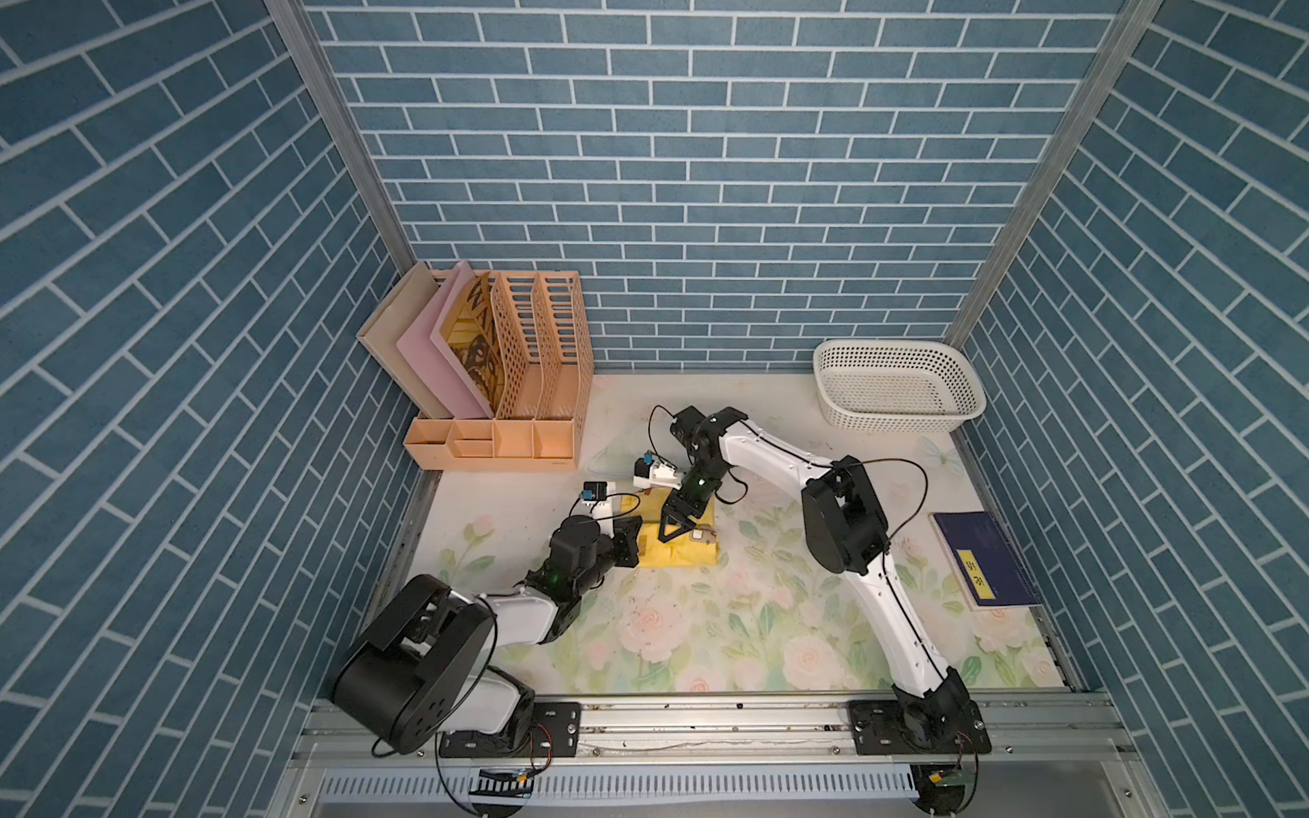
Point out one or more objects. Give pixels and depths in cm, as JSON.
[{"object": "yellow black patterned book", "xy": [472, 330], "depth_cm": 100.6}, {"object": "white perforated plastic basket", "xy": [864, 388], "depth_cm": 120.0}, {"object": "orange plastic file organizer", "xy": [543, 418], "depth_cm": 108.8}, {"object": "pink board", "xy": [427, 346], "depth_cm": 87.2}, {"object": "beige board", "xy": [381, 335], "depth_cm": 88.3}]
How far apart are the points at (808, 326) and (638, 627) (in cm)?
74.5
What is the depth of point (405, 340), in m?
0.88
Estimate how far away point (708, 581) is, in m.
0.91
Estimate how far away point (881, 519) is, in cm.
65.0
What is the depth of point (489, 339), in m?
1.06
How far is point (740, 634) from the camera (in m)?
0.85
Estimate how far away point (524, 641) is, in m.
0.60
